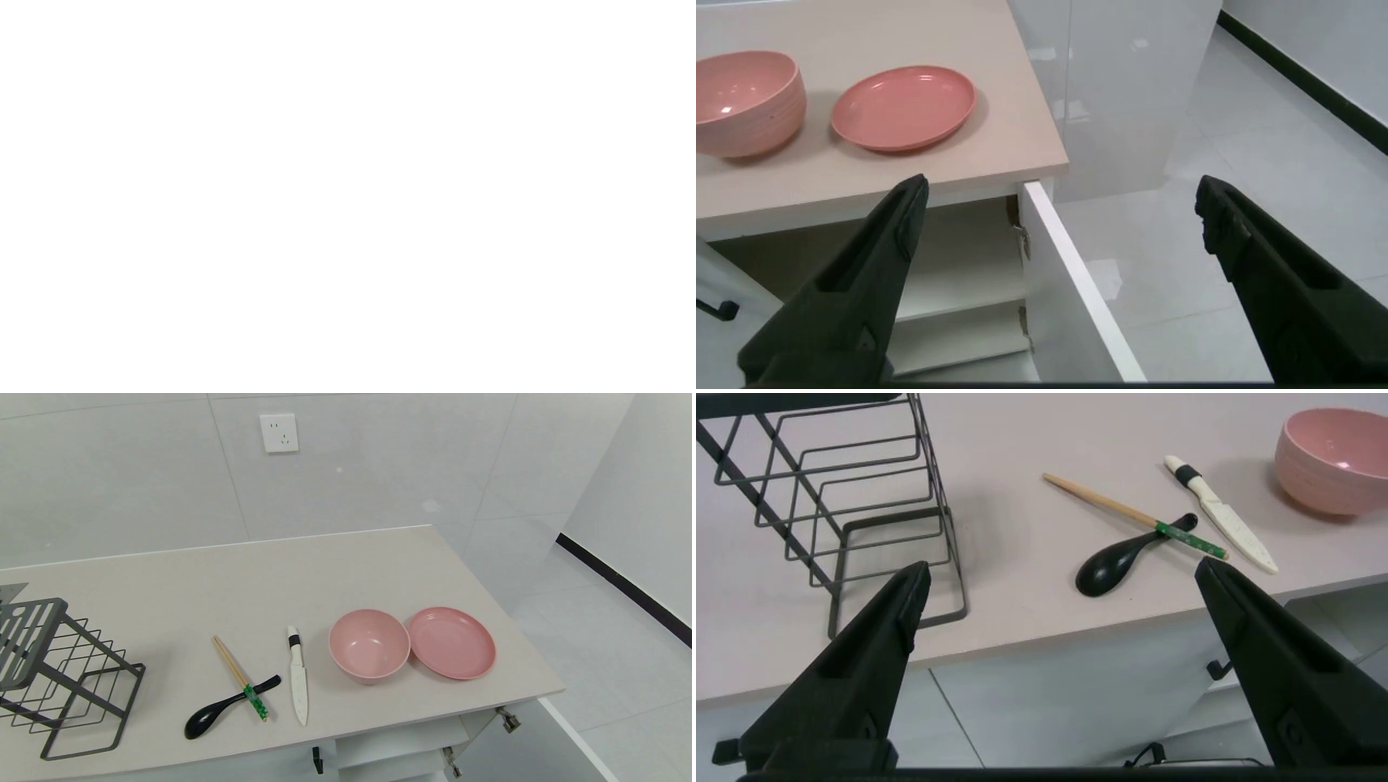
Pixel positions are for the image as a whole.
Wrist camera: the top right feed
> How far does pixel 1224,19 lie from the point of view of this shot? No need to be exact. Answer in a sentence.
It's 207 centimeters away.
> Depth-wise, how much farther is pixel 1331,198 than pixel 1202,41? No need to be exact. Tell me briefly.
By about 32 centimeters.
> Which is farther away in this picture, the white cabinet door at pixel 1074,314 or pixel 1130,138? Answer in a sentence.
The more distant is pixel 1130,138.
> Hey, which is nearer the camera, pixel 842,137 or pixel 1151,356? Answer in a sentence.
Pixel 842,137 is closer to the camera.
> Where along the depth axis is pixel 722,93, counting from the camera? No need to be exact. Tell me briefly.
Roughly 41 centimeters from the viewpoint.
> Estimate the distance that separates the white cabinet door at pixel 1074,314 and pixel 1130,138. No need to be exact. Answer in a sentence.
My estimate is 98 centimeters.
